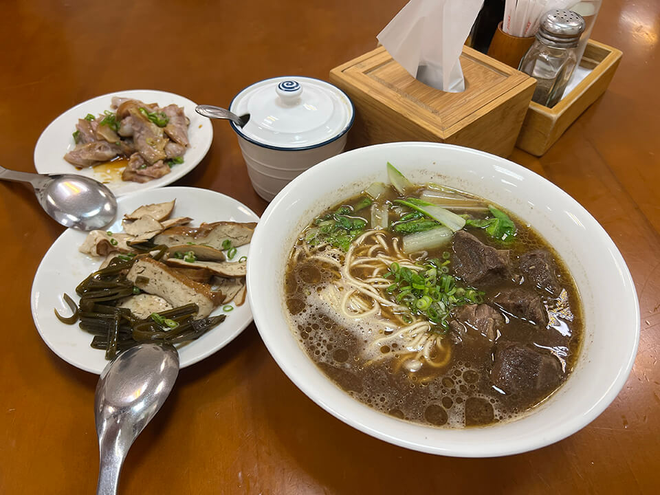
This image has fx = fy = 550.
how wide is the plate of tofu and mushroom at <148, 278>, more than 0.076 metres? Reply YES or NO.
YES
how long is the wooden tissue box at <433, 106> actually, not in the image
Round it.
Around 0.14 metres long.
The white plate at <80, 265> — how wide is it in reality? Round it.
It measures about 0.16 metres.
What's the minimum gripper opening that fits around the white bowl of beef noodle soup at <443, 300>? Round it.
It's about 0.22 metres across.
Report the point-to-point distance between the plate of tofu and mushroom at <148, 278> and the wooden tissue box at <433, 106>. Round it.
Roughly 0.22 metres.
